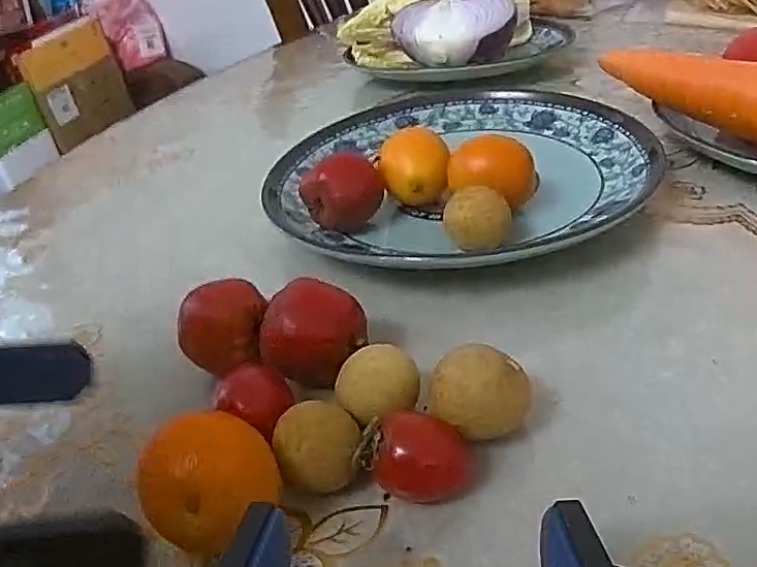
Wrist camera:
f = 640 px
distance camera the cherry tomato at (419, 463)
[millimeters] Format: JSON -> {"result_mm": 149}
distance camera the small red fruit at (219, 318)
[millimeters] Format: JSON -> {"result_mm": 185}
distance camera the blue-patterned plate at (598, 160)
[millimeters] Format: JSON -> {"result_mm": 276}
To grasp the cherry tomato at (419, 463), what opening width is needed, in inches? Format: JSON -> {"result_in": 0.9}
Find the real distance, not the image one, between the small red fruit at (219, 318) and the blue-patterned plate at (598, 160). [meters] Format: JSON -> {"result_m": 0.186}
